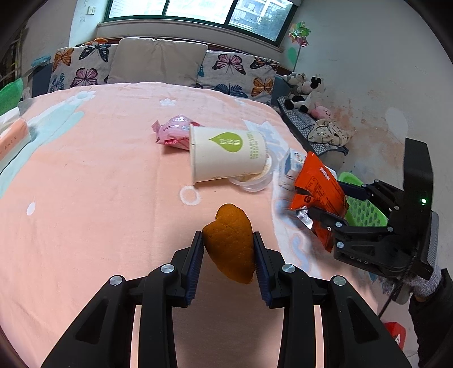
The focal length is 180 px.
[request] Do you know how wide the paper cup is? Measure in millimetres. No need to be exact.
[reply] 52
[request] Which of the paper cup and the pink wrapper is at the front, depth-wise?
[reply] paper cup
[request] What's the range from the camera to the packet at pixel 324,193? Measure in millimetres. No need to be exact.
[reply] 192
